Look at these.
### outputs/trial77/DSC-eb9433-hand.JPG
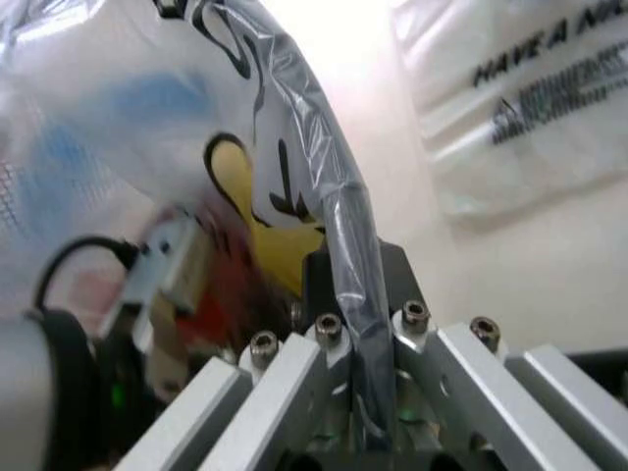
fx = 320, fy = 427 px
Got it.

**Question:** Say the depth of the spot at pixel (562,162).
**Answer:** 322 millimetres, roughly.

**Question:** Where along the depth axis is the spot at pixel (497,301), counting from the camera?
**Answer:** Close to 408 millimetres.

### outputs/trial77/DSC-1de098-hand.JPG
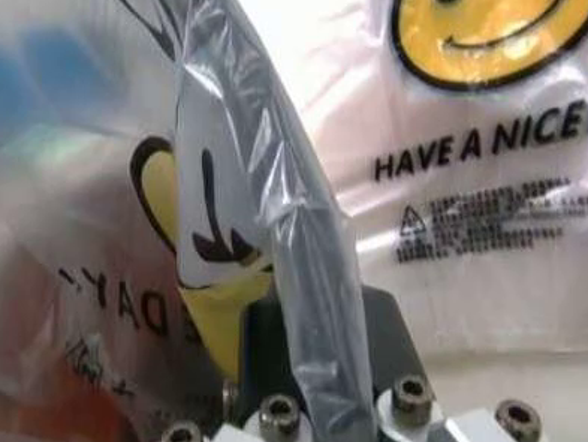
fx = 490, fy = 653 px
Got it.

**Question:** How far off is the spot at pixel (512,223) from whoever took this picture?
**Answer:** Depth: 343 millimetres.

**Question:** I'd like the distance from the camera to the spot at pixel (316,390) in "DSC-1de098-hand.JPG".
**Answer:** Around 91 millimetres.

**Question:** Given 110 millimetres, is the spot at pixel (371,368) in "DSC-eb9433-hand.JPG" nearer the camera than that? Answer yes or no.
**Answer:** yes

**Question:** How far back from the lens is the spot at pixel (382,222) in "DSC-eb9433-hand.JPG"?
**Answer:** Somewhere near 431 millimetres.

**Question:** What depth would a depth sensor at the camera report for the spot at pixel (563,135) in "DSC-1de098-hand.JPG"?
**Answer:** I'd estimate 315 millimetres.

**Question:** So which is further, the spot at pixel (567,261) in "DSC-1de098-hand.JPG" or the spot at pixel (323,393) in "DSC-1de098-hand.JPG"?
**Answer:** I'd go with the spot at pixel (567,261) in "DSC-1de098-hand.JPG".

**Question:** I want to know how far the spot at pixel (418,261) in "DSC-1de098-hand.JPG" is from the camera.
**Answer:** Approximately 385 millimetres.

